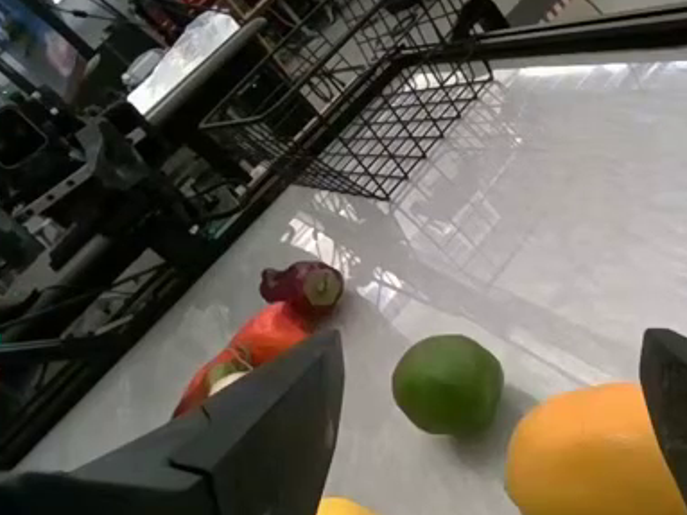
Which of these is closer to the viewer: the spot at (354, 97) or the spot at (415, 273)?

The spot at (415, 273)

Which of these is closer to the viewer: the spot at (531, 435) or the spot at (61, 137)?

The spot at (531, 435)

Which of these is closer to the viewer: the spot at (571, 465) or the spot at (546, 128)?

The spot at (571, 465)

